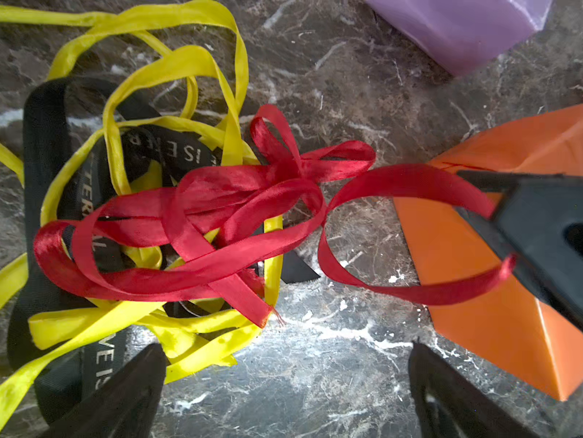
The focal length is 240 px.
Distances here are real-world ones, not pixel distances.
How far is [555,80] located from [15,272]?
0.599 metres

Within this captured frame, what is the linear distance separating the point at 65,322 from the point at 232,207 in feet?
0.385

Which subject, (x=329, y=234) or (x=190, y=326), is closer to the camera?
(x=190, y=326)

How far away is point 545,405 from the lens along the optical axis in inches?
14.54

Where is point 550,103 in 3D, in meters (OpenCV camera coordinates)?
(0.342, -0.144, 0.333)

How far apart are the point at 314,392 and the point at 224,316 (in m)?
0.132

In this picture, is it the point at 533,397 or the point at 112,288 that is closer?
the point at 112,288

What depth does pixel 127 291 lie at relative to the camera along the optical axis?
0.460ft

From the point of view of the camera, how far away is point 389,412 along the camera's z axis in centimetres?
27.6

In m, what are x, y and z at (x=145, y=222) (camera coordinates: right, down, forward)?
(-0.092, 0.002, 0.151)

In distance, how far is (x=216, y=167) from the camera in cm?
16.8

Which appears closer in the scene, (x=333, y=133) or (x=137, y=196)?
(x=137, y=196)

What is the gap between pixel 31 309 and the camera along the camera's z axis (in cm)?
14.9

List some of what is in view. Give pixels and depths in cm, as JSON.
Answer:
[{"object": "black lettered ribbon", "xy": [46, 125], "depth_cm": 15.1}, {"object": "red ribbon", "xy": [203, 212], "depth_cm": 17.6}]

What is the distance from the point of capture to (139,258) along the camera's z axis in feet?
0.509

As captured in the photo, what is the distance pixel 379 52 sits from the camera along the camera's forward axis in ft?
0.802

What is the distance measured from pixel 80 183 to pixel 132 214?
3.9 centimetres

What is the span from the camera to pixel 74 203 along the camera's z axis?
15.5 cm
